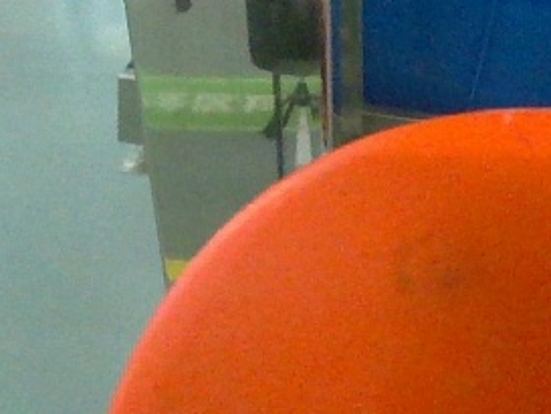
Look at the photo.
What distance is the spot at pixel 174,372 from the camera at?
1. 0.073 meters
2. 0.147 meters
1
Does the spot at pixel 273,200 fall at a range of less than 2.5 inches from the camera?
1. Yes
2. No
2
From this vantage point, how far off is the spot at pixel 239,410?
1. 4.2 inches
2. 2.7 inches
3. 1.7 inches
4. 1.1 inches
2
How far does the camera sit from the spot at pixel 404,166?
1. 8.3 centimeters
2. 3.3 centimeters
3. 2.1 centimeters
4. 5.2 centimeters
1
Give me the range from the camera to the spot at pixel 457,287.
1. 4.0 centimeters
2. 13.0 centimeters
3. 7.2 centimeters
3
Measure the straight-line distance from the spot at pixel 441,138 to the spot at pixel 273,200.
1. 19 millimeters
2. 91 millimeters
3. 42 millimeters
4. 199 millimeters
1
